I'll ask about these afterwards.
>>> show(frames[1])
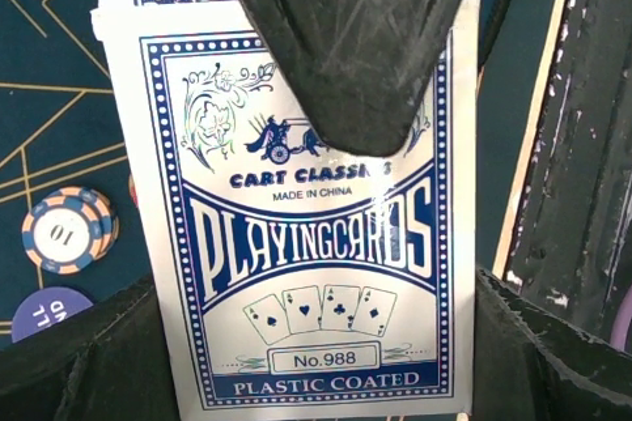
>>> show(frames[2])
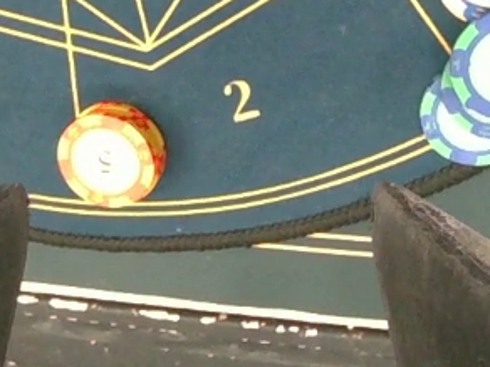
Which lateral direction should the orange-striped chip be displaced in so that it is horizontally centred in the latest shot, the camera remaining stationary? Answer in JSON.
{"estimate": "right"}

